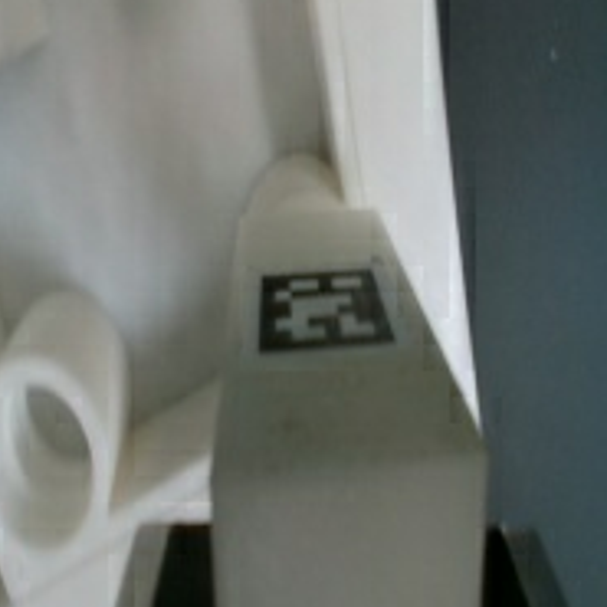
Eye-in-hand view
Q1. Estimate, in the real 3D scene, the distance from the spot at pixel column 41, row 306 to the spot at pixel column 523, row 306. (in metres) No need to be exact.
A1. About 0.14 meters

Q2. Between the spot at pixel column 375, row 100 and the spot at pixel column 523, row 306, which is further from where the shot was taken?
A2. The spot at pixel column 523, row 306

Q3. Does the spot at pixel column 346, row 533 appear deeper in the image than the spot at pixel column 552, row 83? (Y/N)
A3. N

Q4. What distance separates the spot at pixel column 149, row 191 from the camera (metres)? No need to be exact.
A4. About 0.14 meters

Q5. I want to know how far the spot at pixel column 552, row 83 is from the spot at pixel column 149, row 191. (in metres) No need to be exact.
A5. About 0.11 meters

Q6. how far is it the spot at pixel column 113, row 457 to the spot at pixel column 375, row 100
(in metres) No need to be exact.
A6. About 0.08 meters

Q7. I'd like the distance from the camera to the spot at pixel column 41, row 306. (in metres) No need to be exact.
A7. About 0.14 meters

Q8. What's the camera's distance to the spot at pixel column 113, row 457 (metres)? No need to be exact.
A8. About 0.13 meters

